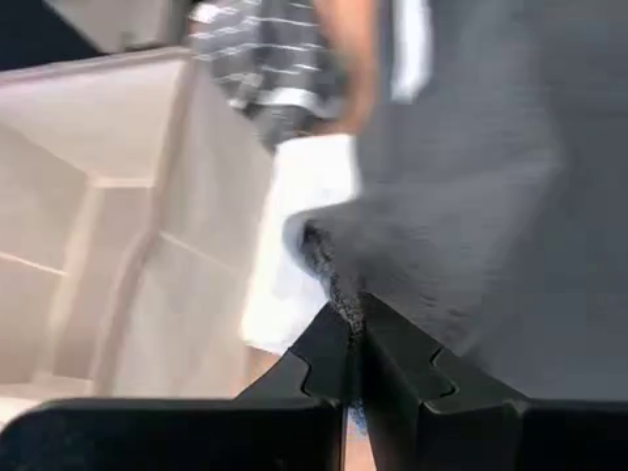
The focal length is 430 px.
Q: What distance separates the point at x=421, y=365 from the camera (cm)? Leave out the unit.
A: 6.7
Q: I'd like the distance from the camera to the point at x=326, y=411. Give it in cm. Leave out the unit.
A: 3.5
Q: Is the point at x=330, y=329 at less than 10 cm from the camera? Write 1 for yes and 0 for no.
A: 1
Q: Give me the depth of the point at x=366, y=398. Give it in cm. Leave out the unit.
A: 8.9
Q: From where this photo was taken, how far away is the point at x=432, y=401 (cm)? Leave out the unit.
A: 5.7
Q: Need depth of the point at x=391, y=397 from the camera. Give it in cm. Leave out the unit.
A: 7.1
